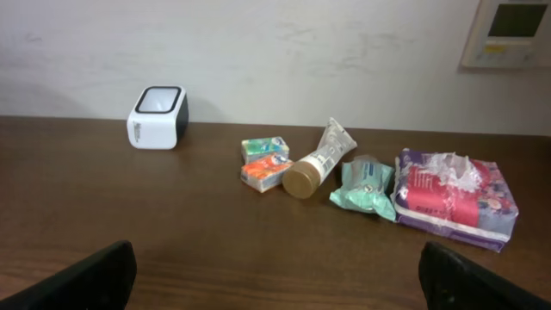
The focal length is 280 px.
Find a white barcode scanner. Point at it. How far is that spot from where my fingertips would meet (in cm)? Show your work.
Where the fingertips would meet: at (272, 256), depth: about 9.5 cm
White barcode scanner: at (158, 116), depth: about 50.1 cm
Ahead = object depth - fingertip depth = 50.1 - 9.5 = 40.6 cm
Right of the fingertips: about -20.5 cm
Down from the fingertips: about -10.2 cm
Distance = sqrt(ahead^2 + right^2 + down^2) = sqrt(40.6^2 + (-20.5)^2 + (-10.2)^2) = 46.6 cm
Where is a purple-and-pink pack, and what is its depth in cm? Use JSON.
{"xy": [455, 197], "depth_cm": 31.2}
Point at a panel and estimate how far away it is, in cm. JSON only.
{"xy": [514, 31], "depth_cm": 50.4}
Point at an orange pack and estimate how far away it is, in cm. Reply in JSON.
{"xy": [266, 172], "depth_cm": 41.5}
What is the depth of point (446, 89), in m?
0.573
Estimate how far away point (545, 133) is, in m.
0.594
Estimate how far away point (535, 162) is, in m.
0.490
